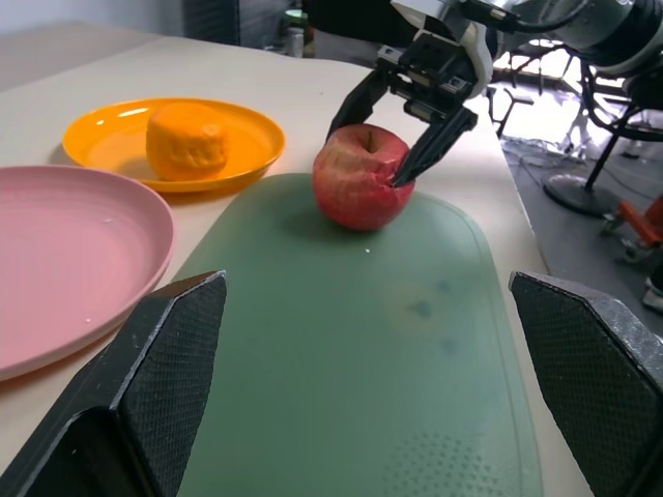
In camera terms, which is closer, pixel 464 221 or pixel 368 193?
pixel 368 193

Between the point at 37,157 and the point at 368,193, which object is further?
the point at 37,157

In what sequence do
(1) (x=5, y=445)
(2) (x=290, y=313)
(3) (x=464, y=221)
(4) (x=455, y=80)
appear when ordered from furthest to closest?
(3) (x=464, y=221), (4) (x=455, y=80), (2) (x=290, y=313), (1) (x=5, y=445)

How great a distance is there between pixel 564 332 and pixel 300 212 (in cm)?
26.9

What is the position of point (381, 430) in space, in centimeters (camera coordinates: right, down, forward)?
(2.3, 8.6, 19.3)

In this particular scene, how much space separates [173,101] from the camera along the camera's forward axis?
0.463m

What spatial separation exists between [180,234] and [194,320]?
0.232 metres

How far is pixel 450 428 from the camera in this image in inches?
7.76

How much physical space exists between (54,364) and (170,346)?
0.579 feet

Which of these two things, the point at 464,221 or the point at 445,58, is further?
the point at 464,221

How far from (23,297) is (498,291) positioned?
0.297 metres

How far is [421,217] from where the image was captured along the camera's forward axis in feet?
1.137

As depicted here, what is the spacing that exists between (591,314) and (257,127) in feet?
1.378

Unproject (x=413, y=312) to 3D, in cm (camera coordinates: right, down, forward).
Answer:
(5.1, 3.9, 25.8)

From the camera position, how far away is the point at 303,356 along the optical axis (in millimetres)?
222

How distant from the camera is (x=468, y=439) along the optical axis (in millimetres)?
193

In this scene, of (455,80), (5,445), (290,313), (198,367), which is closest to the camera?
(198,367)

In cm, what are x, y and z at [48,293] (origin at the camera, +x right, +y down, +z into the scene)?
(-16.5, 2.5, 23.4)

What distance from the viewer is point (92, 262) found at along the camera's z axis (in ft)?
0.843

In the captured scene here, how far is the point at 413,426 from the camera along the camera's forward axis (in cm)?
19.6

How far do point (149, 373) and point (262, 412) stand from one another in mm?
142

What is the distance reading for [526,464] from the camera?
0.186m

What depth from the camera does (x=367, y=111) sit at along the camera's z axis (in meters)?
0.341
